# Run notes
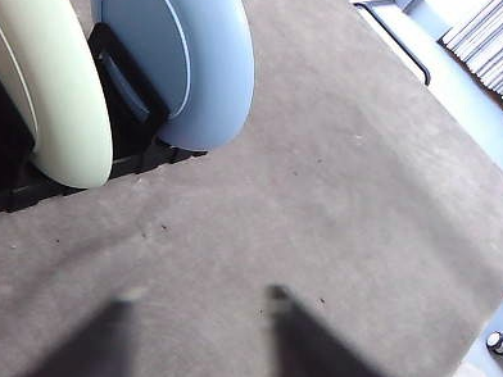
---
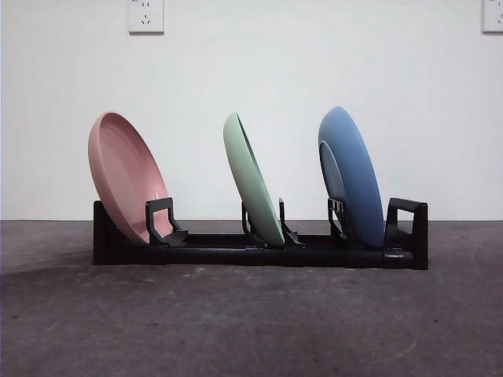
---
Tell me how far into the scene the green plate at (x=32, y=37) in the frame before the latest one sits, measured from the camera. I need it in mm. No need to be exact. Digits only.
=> 288
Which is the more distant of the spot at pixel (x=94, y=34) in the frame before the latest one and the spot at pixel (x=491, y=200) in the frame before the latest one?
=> spot at pixel (x=491, y=200) in the frame before the latest one
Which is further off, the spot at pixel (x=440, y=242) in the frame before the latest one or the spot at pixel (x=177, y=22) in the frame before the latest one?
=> spot at pixel (x=440, y=242) in the frame before the latest one
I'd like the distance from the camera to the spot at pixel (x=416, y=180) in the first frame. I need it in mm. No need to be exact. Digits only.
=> 775
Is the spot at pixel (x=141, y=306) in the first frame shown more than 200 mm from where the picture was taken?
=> yes
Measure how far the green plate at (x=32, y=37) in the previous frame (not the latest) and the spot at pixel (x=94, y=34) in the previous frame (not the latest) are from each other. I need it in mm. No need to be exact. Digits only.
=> 206
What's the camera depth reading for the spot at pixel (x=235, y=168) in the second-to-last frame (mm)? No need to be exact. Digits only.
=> 588
